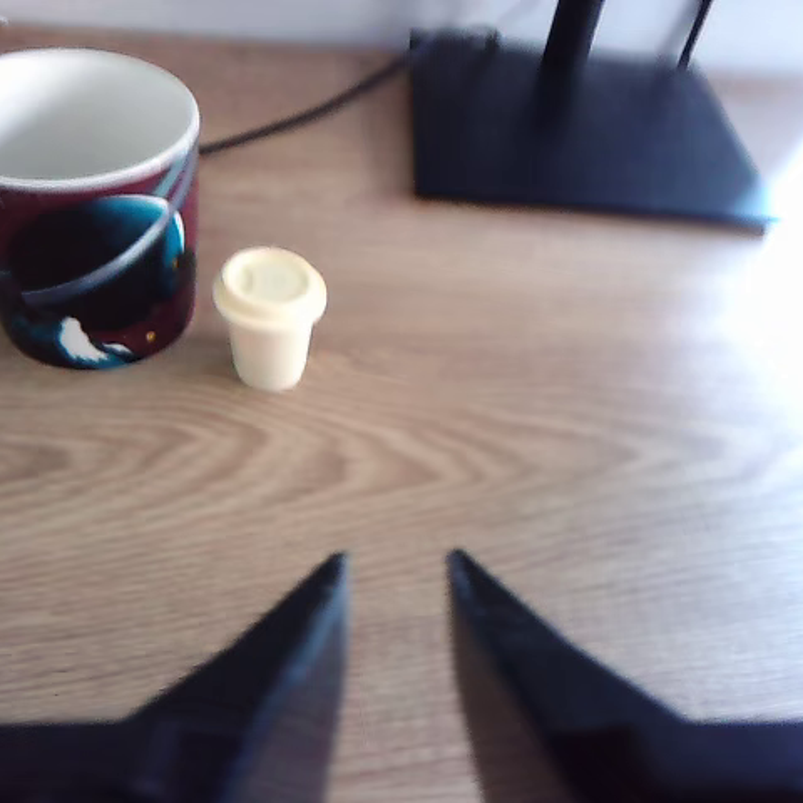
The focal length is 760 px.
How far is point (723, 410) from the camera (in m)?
0.29
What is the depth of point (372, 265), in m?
0.33
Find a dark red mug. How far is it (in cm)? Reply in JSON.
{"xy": [59, 201], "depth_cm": 21.2}
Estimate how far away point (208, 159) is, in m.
0.38
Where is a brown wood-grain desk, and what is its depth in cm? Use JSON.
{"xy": [527, 435], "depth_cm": 27.2}
